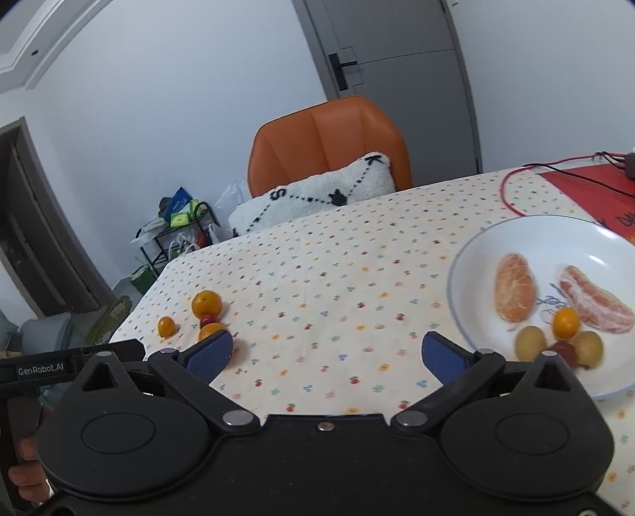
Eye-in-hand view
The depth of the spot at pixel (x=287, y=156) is 86.8 cm.
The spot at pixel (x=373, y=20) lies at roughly 127.4 cm from the camera.
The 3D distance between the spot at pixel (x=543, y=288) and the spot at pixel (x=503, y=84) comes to 139.0 cm.
